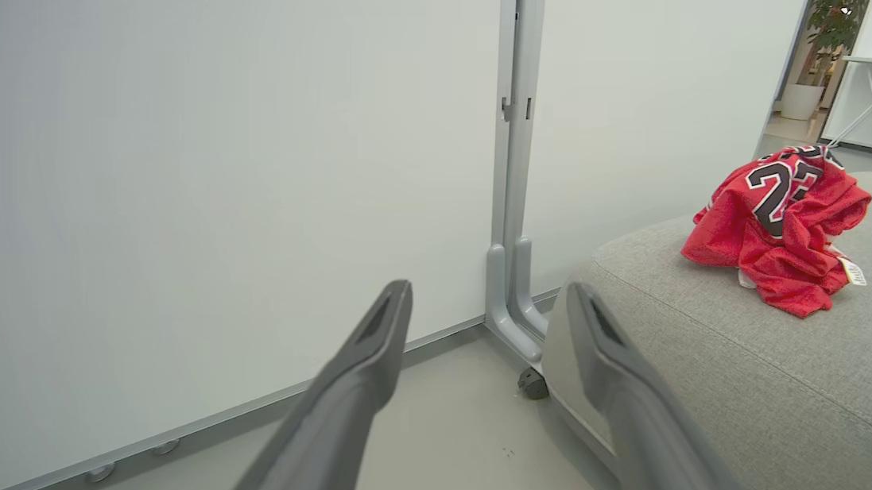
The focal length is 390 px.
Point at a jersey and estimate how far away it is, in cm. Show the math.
Pixel: (779, 231)
Opposite edges: (752, 288), (829, 152)
Size in pixels = √((829 - 752)² + (288 - 152)²) = 156 px
Physical size ≈ 15.6 cm
Depth = focal length × physical size / size in pixels = 390 × 15.6 / 156 = 39.0 cm
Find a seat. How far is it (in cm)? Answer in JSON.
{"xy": [763, 396], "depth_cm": 33.9}
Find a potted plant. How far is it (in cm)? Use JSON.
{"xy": [831, 32], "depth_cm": 360.5}
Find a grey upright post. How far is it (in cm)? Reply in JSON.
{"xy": [513, 159], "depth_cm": 68.9}
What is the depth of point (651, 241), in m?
0.522
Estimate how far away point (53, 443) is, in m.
0.460
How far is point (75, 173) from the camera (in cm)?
37.5
